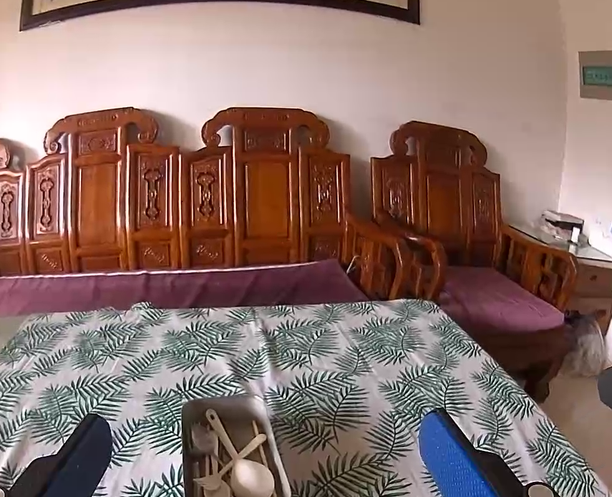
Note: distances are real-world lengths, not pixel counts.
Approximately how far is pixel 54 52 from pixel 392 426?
1848mm

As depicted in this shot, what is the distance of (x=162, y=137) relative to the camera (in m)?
1.49

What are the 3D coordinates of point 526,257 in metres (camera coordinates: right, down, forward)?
(1.001, 0.007, 1.540)

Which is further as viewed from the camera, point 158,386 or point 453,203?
point 453,203

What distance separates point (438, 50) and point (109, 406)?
74.48 inches

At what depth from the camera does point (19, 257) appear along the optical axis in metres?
1.34

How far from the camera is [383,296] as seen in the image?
1214mm

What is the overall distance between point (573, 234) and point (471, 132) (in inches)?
29.70

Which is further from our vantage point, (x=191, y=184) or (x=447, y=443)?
(x=191, y=184)

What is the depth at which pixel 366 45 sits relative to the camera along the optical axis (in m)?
1.54

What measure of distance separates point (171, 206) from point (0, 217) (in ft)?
2.71

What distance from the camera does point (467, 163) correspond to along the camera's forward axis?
5.620 feet

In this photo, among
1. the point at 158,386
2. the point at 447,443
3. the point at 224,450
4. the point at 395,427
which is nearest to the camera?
the point at 447,443

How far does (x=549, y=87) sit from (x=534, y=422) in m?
2.02

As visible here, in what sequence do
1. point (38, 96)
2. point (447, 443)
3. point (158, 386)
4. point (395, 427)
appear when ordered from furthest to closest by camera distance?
1. point (38, 96)
2. point (158, 386)
3. point (395, 427)
4. point (447, 443)

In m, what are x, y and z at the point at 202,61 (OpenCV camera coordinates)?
(-0.407, -0.803, 1.440)

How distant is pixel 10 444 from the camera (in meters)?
0.40

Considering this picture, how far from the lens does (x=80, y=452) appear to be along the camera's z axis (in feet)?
0.26

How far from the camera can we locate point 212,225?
1.51m

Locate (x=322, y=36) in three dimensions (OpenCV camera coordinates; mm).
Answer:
(91, -936, 1502)

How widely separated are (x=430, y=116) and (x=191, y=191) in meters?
1.13

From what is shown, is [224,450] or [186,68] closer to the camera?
[224,450]

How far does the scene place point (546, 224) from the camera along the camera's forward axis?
70.55 inches
